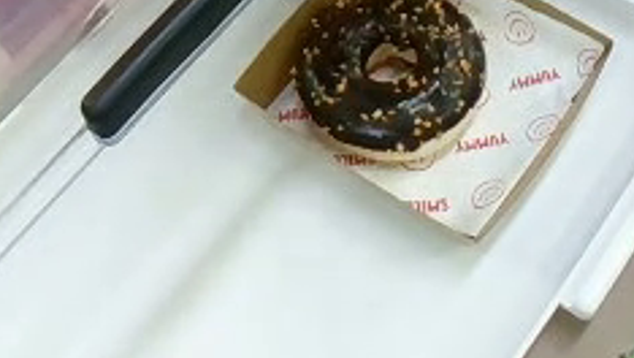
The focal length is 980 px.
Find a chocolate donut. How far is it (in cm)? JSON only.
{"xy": [391, 58], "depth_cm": 48.2}
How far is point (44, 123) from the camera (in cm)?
29.5
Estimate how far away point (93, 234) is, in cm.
47.4
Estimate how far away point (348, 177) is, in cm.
47.9
